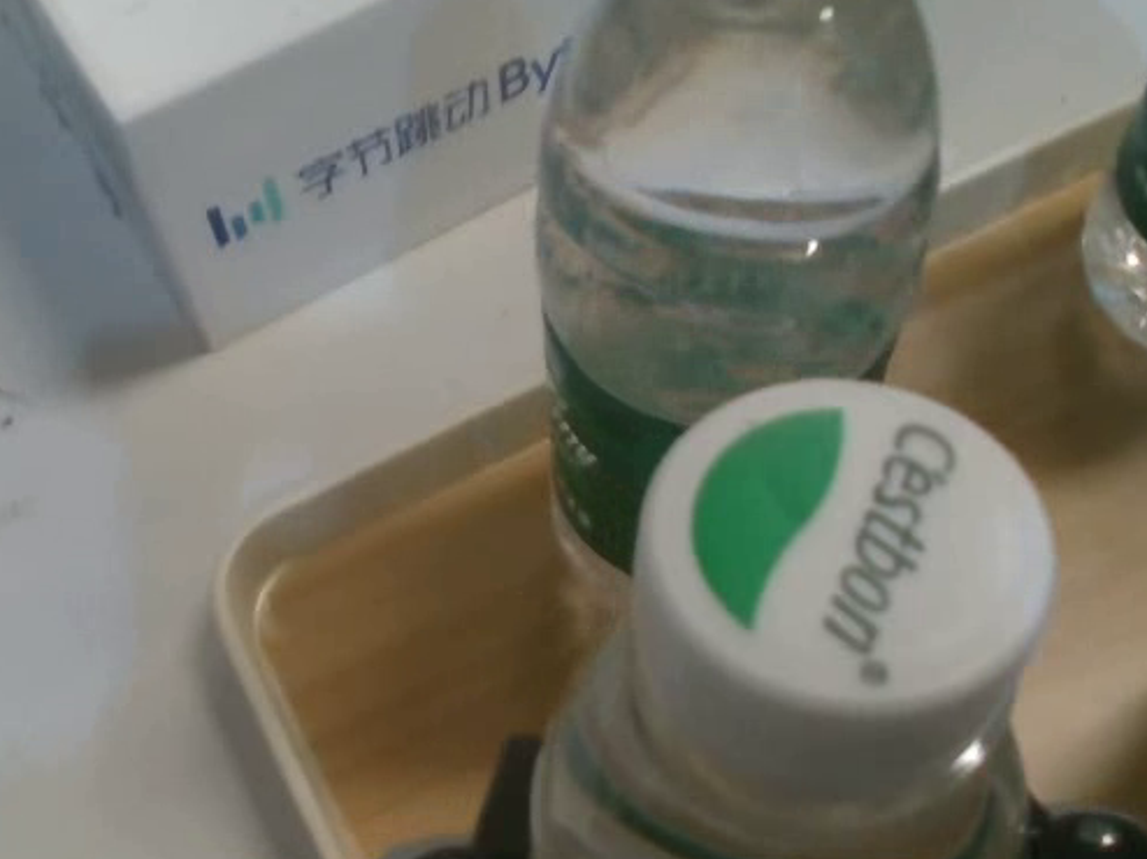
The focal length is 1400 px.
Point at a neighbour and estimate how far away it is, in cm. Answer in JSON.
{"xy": [734, 207], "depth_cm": 18.6}
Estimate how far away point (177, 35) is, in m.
0.284
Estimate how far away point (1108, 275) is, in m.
0.325
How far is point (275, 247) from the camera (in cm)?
32.7
